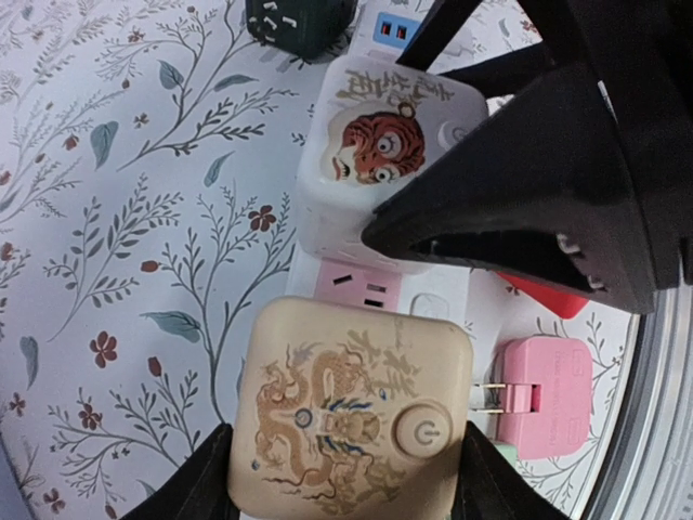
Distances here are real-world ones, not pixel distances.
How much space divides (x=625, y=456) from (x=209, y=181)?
311 millimetres

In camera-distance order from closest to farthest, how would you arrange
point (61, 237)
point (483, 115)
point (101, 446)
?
point (483, 115)
point (101, 446)
point (61, 237)

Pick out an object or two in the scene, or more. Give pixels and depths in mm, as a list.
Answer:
- pink plug (541, 395): 160 mm
- beige plug (347, 412): 78 mm

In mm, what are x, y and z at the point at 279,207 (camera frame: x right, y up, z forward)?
(-32, 24, 186)

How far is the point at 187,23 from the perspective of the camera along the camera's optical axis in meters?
0.219

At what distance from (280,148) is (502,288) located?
14.5 centimetres

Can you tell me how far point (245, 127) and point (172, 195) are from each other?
57 mm

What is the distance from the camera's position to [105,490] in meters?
0.130

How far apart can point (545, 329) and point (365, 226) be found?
5.77 inches

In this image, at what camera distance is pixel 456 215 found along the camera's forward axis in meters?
0.065

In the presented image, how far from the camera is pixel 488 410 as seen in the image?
0.165 metres

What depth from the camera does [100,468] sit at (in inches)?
5.23

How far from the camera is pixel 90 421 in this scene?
0.139m

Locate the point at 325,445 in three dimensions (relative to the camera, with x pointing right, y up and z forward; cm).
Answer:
(-0.4, -4.3, 7.5)

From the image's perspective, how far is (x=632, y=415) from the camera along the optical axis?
179 millimetres

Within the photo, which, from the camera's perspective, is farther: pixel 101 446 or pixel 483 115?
pixel 101 446

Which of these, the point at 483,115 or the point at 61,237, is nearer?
the point at 483,115

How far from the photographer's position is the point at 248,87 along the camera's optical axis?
8.14 inches
